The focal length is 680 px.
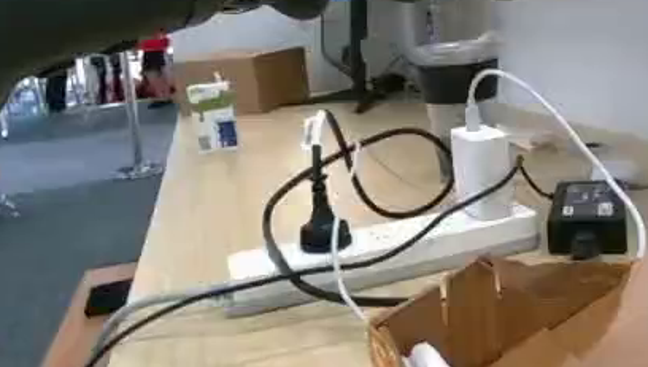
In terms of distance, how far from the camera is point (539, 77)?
1.047m

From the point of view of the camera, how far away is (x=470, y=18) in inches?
48.40

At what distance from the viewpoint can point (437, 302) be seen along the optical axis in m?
0.275

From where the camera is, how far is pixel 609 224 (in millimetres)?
476

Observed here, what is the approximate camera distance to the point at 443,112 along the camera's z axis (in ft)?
2.293

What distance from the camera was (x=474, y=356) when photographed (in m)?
0.281
